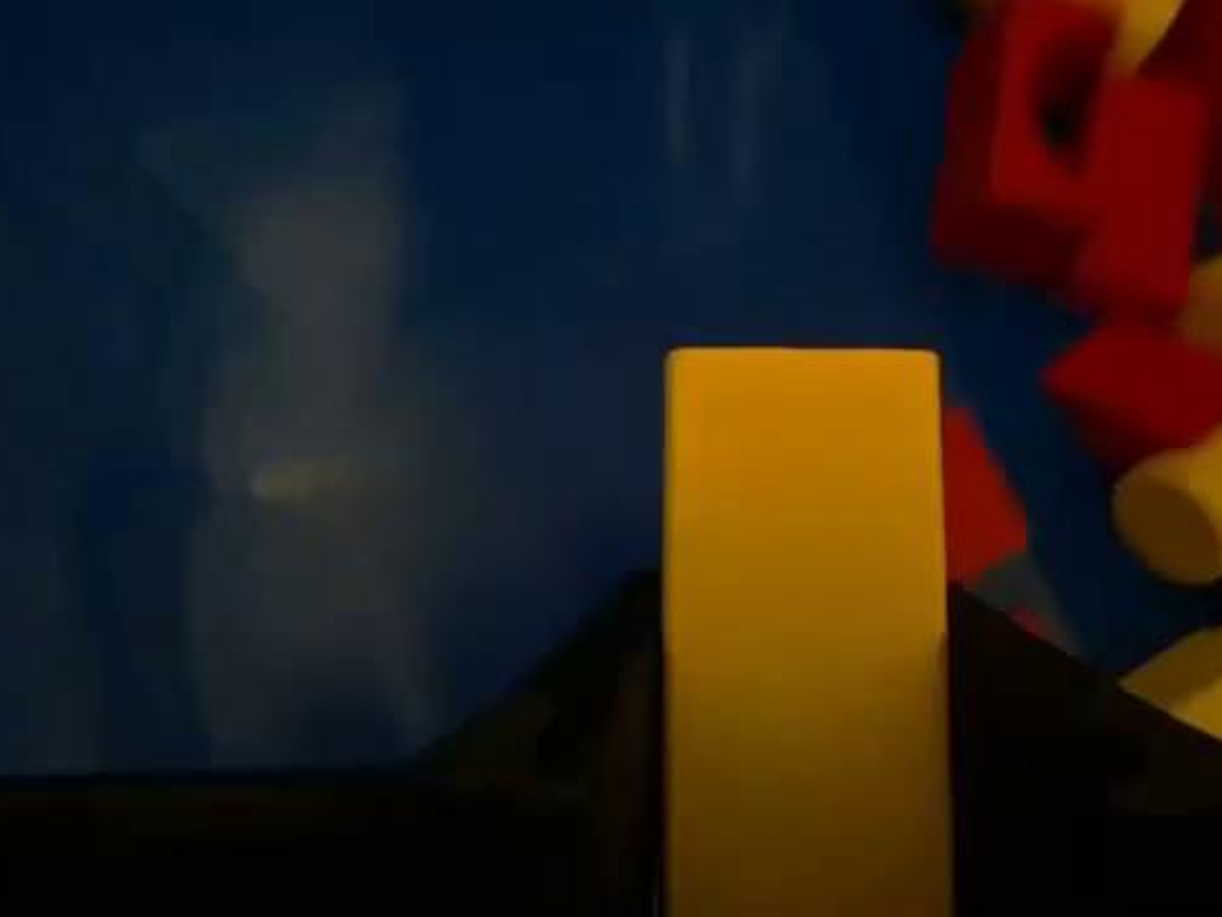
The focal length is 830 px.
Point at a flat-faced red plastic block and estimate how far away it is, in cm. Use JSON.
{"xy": [1144, 390], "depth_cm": 18.4}
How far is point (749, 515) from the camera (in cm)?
8.7
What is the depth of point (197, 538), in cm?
15.2
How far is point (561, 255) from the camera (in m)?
0.182
